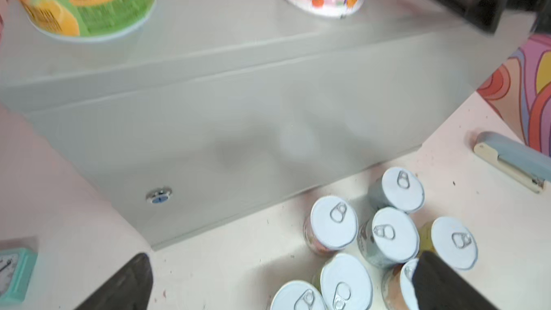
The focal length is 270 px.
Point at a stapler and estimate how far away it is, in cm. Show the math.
Pixel: (524, 163)
Endpoints: (511, 176), (526, 146)
Apparent span = √((526 − 511)² + (176 − 146)²) = 34 px
Real span ≈ 6.7 cm
Distance from the camera = focal length × real span / apparent span = 270 × 6.7 / 34 = 53.2 cm
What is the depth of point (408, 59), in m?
0.28
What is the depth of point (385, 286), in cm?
41.9
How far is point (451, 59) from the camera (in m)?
0.32
